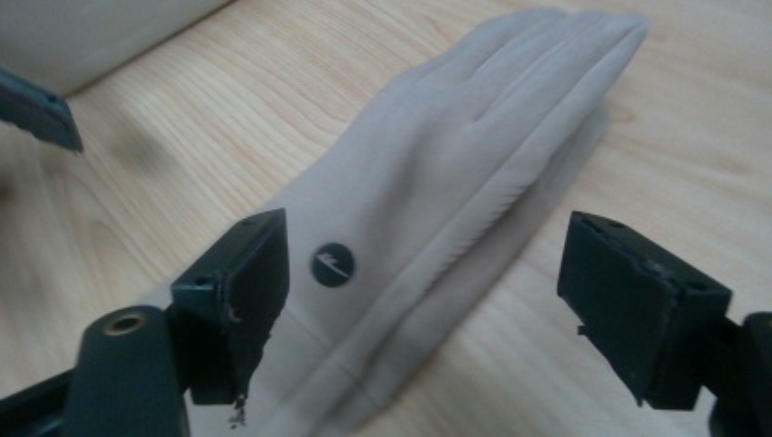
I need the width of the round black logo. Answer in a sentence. Edge to edge, the round black logo spans 14 mm.
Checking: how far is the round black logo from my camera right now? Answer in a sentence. In camera coordinates, the round black logo has a depth of 135 mm.
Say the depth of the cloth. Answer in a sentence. The distance from the camera to the cloth comes out to 150 mm.
